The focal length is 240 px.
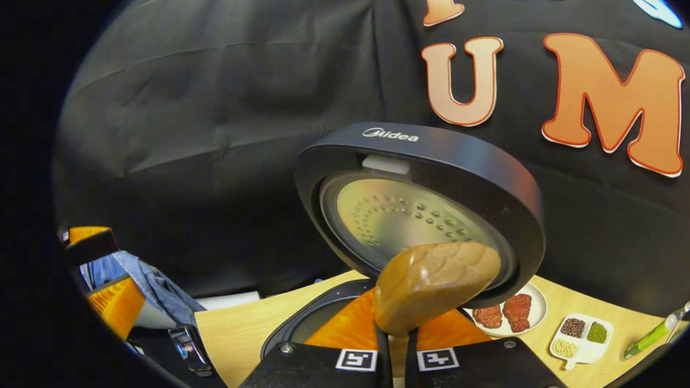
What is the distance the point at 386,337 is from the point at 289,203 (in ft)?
3.074

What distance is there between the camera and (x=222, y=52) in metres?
0.612

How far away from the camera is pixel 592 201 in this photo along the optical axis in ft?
0.990

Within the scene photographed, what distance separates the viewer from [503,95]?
0.442 m

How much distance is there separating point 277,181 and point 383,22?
0.839 m

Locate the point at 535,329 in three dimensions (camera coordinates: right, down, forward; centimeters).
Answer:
(36.8, 34.1, 28.6)

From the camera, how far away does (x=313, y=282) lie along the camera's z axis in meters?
1.155

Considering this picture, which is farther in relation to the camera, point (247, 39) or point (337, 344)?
point (247, 39)

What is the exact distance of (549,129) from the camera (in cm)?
36.0

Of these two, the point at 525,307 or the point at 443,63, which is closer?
the point at 525,307

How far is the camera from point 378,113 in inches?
35.45

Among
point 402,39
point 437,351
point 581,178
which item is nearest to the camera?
point 437,351

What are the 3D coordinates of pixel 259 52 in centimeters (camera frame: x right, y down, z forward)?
(-35.7, -57.8, 68.9)

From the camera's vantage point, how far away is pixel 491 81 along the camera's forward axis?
45.3cm

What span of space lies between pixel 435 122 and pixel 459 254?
741 millimetres

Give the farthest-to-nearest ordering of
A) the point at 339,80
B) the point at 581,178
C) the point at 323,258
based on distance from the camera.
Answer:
1. the point at 323,258
2. the point at 339,80
3. the point at 581,178

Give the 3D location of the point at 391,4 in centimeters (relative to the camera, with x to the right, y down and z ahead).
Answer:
(12.6, -84.8, 62.9)

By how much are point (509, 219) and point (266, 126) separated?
0.859 m

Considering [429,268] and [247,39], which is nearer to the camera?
[429,268]

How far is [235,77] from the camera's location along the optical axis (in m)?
0.688

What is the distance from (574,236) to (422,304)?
1.935 ft

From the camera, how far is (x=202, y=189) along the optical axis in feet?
2.413

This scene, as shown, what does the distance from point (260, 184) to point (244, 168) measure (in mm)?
100
